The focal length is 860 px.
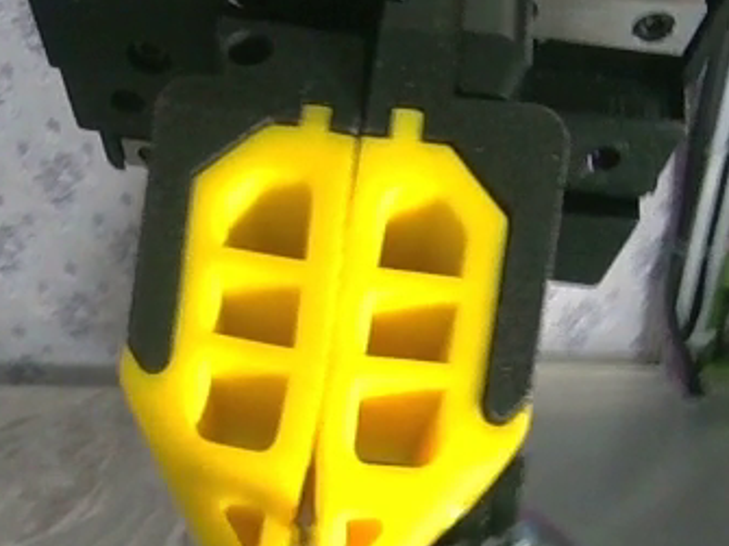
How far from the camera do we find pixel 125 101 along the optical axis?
0.475 feet

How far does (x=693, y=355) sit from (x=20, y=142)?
0.609 metres

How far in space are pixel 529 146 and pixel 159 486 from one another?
1.783 feet

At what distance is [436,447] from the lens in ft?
0.341

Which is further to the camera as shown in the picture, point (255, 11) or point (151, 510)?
point (151, 510)

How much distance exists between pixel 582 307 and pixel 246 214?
2.324 feet

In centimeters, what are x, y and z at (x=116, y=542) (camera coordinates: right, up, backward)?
(-16.4, -17.8, -54.1)

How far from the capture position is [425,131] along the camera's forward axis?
0.358ft

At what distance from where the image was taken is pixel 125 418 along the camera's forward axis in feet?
2.225

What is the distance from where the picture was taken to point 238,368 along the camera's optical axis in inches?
4.10

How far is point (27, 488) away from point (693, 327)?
565mm

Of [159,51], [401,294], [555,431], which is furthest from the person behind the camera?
[555,431]

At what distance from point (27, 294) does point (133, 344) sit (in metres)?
0.727

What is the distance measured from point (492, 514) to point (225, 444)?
35.0 centimetres

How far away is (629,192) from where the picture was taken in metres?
0.153

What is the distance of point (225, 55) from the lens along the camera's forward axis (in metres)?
0.117

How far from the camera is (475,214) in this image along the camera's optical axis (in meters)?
0.108

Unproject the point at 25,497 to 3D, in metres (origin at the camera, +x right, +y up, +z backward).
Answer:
(-0.241, -0.159, -0.579)

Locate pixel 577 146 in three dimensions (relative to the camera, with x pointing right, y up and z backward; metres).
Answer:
(0.035, 0.020, -0.145)

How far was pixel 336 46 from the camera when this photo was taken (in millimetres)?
116

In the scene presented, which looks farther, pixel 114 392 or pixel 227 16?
pixel 114 392

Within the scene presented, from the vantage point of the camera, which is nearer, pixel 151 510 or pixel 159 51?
pixel 159 51

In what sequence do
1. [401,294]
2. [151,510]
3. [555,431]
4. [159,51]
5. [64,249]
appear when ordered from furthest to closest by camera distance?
[64,249] → [555,431] → [151,510] → [159,51] → [401,294]
